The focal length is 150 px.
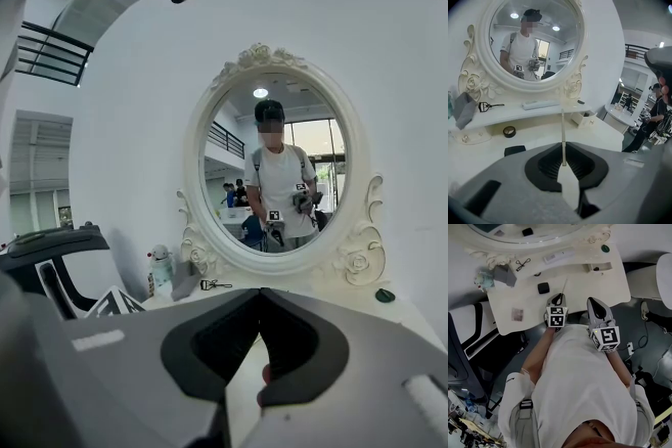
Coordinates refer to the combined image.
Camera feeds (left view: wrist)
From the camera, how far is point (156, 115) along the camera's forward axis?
548mm

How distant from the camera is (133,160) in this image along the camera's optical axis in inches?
26.09

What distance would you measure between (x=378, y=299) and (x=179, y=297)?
56.3 cm

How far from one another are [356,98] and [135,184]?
2.865 feet

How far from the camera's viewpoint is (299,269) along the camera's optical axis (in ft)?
1.261

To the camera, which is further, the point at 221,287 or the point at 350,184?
the point at 221,287

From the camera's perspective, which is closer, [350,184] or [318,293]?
[350,184]

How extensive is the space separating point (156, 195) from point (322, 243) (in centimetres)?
61.4

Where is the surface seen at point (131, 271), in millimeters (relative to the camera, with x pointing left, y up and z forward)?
(550, -276, 873)

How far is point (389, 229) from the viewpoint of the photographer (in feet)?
0.860

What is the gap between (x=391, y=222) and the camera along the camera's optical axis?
0.257 meters

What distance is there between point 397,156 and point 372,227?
211mm

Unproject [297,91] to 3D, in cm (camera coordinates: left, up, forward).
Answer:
(-19.4, 38.9, 32.5)

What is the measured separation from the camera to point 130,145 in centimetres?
66.4

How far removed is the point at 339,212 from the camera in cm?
31.5

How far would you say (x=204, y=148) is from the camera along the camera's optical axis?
1.677 ft

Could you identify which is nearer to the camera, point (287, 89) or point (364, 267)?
point (364, 267)
